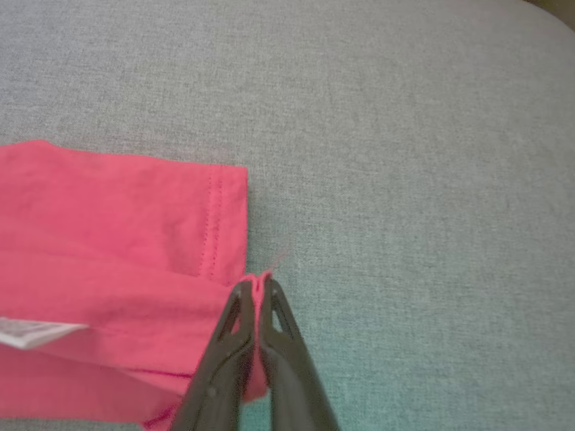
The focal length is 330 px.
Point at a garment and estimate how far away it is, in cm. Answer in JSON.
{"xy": [28, 231], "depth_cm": 12.4}
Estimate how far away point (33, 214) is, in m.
0.131
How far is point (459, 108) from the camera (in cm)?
19.7
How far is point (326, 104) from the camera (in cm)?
18.7
